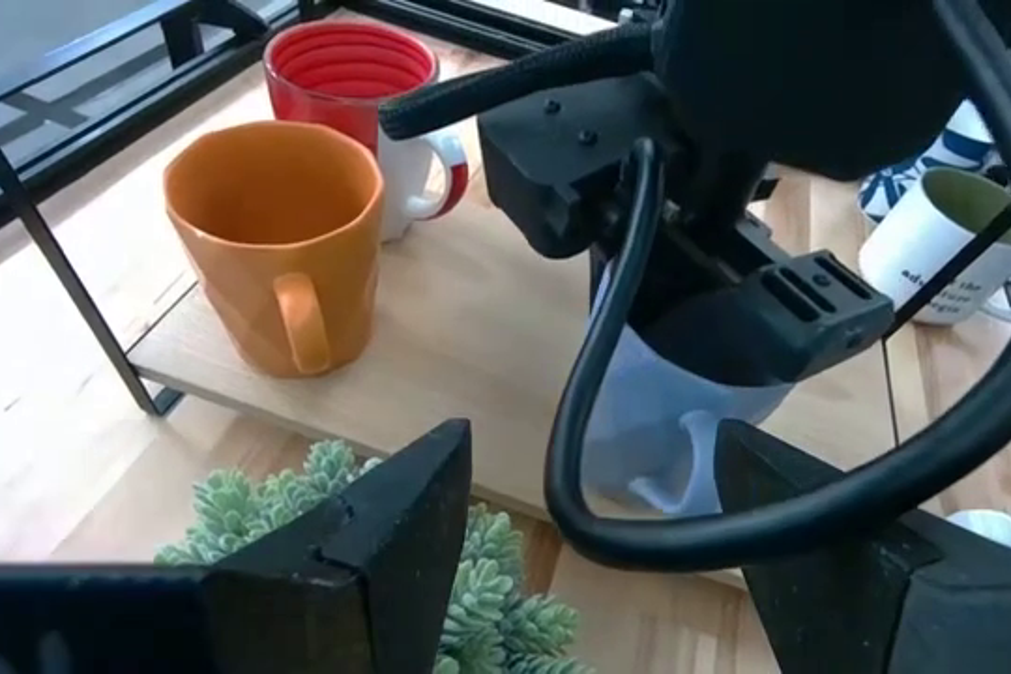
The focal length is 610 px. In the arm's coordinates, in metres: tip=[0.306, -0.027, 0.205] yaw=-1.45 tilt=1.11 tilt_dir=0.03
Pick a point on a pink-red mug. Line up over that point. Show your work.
Pink-red mug: pixel (341, 64)
Where the gripper would land: (518, 642)
Offset right in the image ≈ -0.117 m
Offset up in the image ≈ 0.283 m
Image right, in the arm's axes = (cos(yaw), sin(yaw)) = (cos(-1.45), sin(-1.45)) = (0.121, -0.993)
Image up, in the arm's axes = (-sin(yaw), cos(yaw)) = (0.993, 0.121)
Move = offset right × image right + offset up × image up = -0.117 × (0.121, -0.993) + 0.283 × (0.993, 0.121) = (0.267, 0.150) m
Target = tip + move = (0.306, -0.027) + (0.267, 0.150) = (0.573, 0.123) m
Length of the move = √(0.267² + 0.150²) = 0.306 m
Lined up before moving (within 0.02 m)? 0.306 ≥ 0.02, so no
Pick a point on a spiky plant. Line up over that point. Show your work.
Spiky plant: pixel (491, 626)
Where the gripper would land: (518, 642)
Offset right in the image ≈ -0.010 m
Offset up in the image ≈ 0.001 m
Image right, in the arm's axes = (cos(yaw), sin(yaw)) = (cos(-1.45), sin(-1.45)) = (0.121, -0.993)
Image up, in the arm's axes = (-sin(yaw), cos(yaw)) = (0.993, 0.121)
Move = offset right × image right + offset up × image up = -0.010 × (0.121, -0.993) + 0.001 × (0.993, 0.121) = (0.000, 0.010) m
Target = tip + move = (0.306, -0.027) + (0.000, 0.010) = (0.306, -0.017) m
Length of the move = √(0.000² + 0.010²) = 0.010 m
Lined up before moving (within 0.02 m)? 0.010 < 0.02, so yes
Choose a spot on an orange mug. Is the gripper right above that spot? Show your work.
Orange mug: pixel (274, 188)
Where the gripper would land: (518, 642)
Offset right in the image ≈ -0.127 m
Offset up in the image ≈ 0.188 m
Image right, in the arm's axes = (cos(yaw), sin(yaw)) = (cos(-1.45), sin(-1.45)) = (0.121, -0.993)
Image up, in the arm's axes = (-sin(yaw), cos(yaw)) = (0.993, 0.121)
Move = offset right × image right + offset up × image up = -0.127 × (0.121, -0.993) + 0.188 × (0.993, 0.121) = (0.171, 0.149) m
Target = tip + move = (0.306, -0.027) + (0.171, 0.149) = (0.477, 0.122) m
Length of the move = √(0.171² + 0.149²) = 0.227 m
Lined up (within 0.02 m)? 0.227 ≥ 0.02, so no
